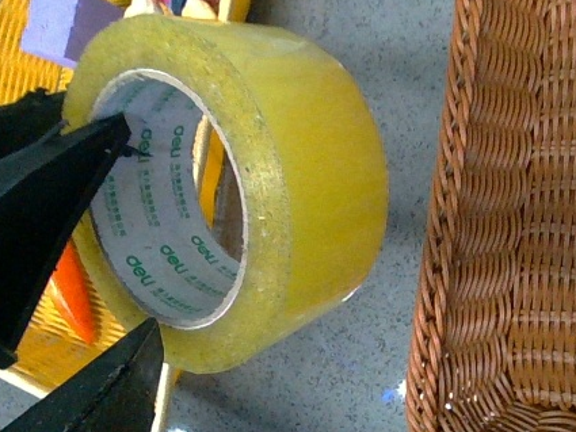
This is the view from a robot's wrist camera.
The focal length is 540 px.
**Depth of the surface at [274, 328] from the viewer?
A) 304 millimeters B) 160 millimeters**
B)

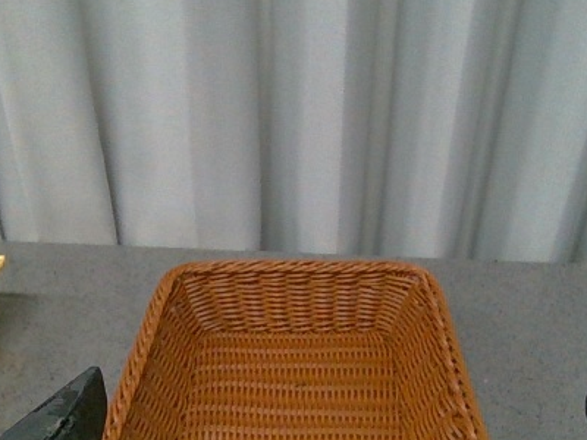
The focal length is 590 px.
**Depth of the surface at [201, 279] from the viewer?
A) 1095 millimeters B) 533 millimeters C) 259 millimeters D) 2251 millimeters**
B)

